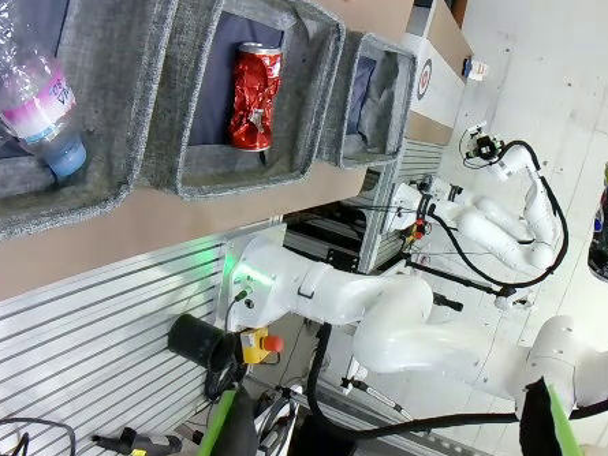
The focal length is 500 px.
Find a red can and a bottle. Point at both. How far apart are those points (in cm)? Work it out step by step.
Red can: at (260, 63), depth ≈ 51.8 cm
Bottle: at (22, 78), depth ≈ 25.1 cm
Gap in the image plane ≈ 15.2 cm
Depth gap = 51.8 − 25.1 = 26.7 cm
Distance = √(gap in the image plane² + depth gap²) = √(15.2² + 26.7²) = 30.7 cm
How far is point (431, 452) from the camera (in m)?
3.433
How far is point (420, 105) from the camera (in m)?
2.063
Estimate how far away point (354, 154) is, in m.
0.910
